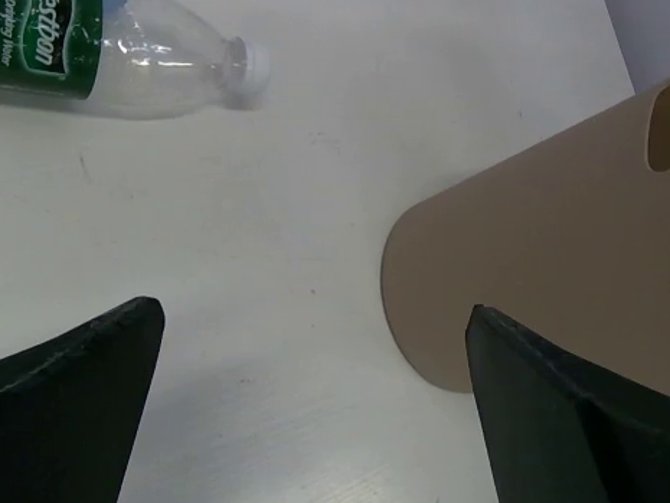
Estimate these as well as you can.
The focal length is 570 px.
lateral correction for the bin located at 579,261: 12.8cm to the right
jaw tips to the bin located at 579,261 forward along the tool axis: 9.5cm
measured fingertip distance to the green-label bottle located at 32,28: 20.4cm
